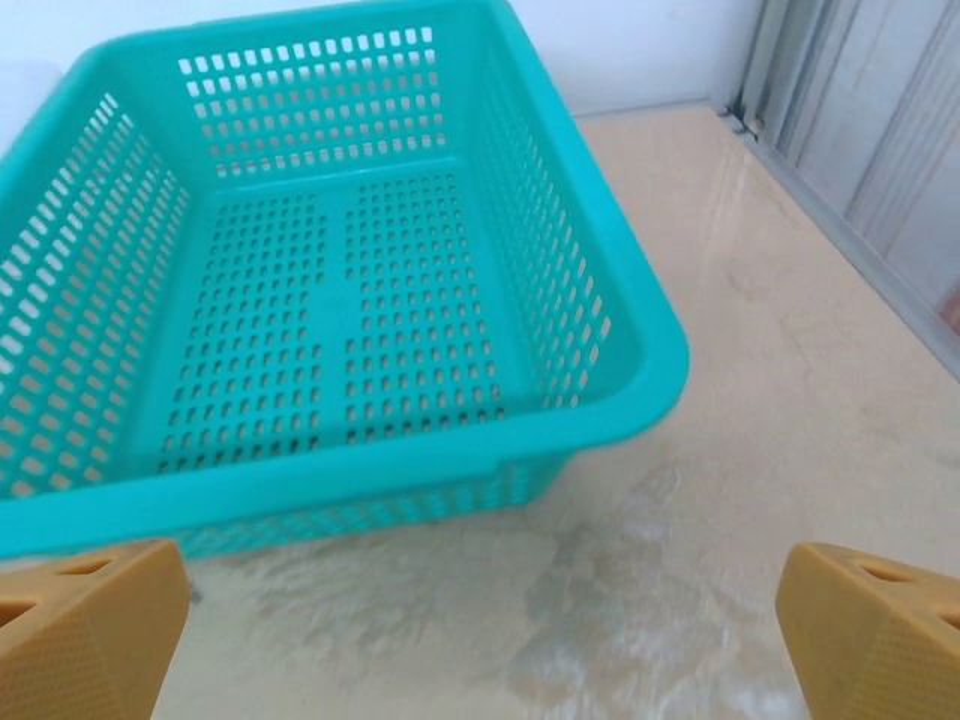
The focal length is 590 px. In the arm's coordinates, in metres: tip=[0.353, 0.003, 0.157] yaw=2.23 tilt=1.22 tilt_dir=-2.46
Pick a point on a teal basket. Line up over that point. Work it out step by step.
Teal basket: at (327, 284)
Going straight down, the gripper lands: below the image
Offset right in the image: about -0.102 m
Offset up in the image: about 0.234 m
Image right, in the arm's axes = (cos(yaw), sin(yaw)) = (cos(2.23), sin(2.23)) = (-0.612, 0.790)
Image up, in the arm's axes = (-sin(yaw), cos(yaw)) = (-0.790, -0.612)
Move = offset right * image right + offset up * image up = -0.102 * (-0.612, 0.790) + 0.234 * (-0.790, -0.612) = (-0.122, -0.224) m
Goal = tip + move = (0.353, 0.003) + (-0.122, -0.224) = (0.231, -0.221) m
Distance to move = sqrt((-0.122)^2 + (-0.224)^2) = 0.255 m
Lined up already (within 0.02 m)? 0.255 >= 0.02, so no
